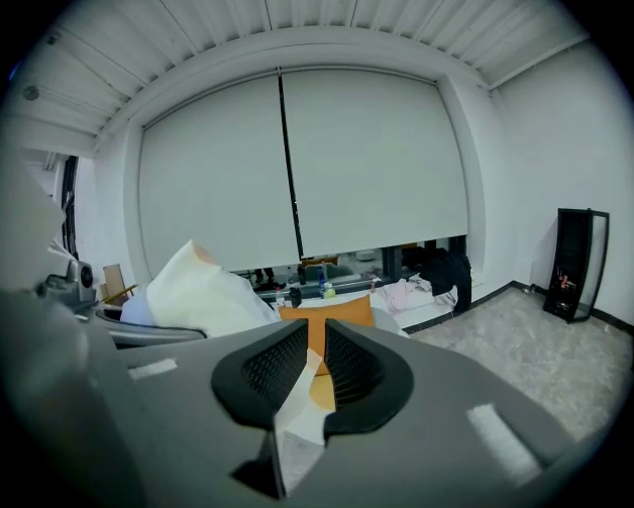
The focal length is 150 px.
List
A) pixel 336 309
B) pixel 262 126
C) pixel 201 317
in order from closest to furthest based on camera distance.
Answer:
pixel 201 317 → pixel 336 309 → pixel 262 126

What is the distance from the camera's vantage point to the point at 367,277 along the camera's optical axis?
1482mm

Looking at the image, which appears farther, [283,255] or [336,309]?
[283,255]

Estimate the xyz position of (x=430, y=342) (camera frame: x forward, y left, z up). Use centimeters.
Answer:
(101.0, -95.5, -75.3)

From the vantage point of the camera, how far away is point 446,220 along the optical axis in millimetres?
1169

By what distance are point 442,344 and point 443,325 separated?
26.0 centimetres

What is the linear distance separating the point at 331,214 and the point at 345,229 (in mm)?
159

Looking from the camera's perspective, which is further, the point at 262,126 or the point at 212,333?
the point at 262,126

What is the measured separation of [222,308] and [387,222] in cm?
125.6

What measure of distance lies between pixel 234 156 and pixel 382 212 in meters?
1.275

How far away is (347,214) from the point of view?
1.131 meters

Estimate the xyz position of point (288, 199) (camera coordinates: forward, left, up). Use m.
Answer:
(1.094, 0.216, 0.409)

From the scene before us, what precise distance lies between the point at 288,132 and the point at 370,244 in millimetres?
1111

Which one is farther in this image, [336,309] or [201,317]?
[336,309]

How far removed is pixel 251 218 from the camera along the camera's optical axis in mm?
1105

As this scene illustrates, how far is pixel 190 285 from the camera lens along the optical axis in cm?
11.5

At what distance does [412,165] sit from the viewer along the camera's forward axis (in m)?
1.076

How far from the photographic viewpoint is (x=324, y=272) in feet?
5.363

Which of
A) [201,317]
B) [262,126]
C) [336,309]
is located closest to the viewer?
[201,317]

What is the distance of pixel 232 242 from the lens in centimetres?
112.7

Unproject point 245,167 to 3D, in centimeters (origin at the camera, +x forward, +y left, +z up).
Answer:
(103.5, 55.9, 68.0)

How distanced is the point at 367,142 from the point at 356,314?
126.5 centimetres

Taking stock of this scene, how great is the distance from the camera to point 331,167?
106.5 centimetres
